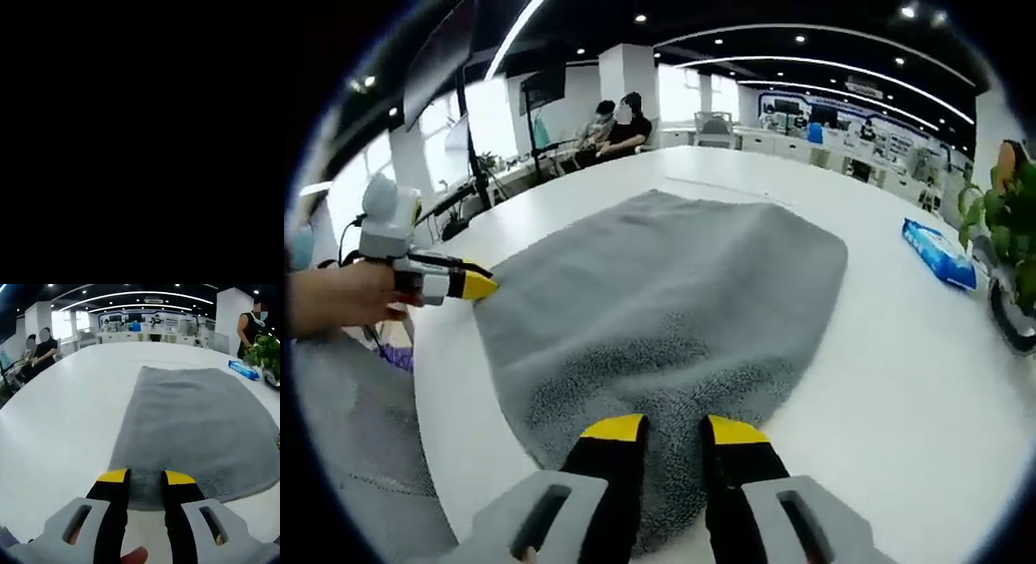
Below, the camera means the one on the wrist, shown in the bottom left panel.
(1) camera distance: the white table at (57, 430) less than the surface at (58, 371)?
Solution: Yes.
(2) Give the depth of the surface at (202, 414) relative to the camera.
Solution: About 18.4 cm.
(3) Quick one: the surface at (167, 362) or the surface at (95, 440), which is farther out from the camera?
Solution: The surface at (167, 362).
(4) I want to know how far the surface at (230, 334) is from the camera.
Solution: About 188.9 cm.
